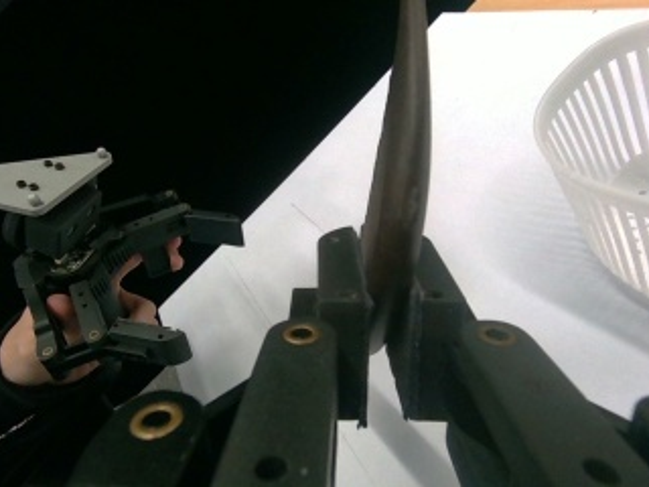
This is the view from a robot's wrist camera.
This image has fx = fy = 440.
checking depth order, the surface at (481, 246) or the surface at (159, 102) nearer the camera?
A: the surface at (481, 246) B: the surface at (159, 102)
A
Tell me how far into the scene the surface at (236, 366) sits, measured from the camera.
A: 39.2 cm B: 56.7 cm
A
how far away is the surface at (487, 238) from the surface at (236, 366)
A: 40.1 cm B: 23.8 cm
B
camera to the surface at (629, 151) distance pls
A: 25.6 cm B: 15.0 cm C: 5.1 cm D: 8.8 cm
A
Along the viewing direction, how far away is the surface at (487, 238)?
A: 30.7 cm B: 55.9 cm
A
